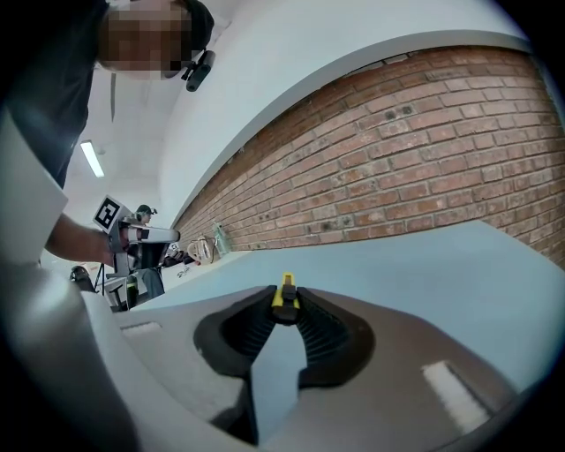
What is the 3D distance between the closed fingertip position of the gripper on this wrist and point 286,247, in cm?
65.9

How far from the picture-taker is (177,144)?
47.99 inches

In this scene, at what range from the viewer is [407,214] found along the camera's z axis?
0.385 m

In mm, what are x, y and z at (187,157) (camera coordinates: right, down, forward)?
(-957, -644, 1057)

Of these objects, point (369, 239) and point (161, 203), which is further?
point (161, 203)

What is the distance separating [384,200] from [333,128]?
349mm

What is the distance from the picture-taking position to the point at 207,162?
0.832 m

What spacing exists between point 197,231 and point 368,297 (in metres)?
1.985

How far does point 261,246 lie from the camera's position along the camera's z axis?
0.881 metres

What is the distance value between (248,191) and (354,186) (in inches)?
24.52

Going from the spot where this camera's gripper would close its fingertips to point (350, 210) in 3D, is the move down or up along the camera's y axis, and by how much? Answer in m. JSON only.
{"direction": "up", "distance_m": 0.106}

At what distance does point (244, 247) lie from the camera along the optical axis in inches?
39.79

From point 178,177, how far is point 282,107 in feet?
5.078

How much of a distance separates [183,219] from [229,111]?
2157 millimetres

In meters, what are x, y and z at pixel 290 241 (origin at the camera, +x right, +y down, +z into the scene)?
(0.022, 0.097, 0.730)

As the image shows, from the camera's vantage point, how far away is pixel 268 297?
0.097m

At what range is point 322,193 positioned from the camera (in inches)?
22.20

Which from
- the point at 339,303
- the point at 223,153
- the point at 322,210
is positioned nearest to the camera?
the point at 339,303

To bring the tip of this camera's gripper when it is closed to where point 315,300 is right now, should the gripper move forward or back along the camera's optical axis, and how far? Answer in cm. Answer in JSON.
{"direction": "back", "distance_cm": 1.7}

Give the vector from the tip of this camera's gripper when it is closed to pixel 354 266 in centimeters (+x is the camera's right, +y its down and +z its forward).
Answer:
(20.2, 6.8, 24.5)

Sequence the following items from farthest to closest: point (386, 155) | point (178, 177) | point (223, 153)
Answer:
1. point (178, 177)
2. point (223, 153)
3. point (386, 155)

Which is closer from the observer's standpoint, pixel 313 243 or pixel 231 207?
pixel 313 243

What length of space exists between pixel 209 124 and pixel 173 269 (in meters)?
1.267

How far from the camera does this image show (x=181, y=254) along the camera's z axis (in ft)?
4.561

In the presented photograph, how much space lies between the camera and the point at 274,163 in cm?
66.8

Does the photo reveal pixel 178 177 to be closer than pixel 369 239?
No

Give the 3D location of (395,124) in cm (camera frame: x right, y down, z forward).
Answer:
(38.6, -35.0, 33.1)
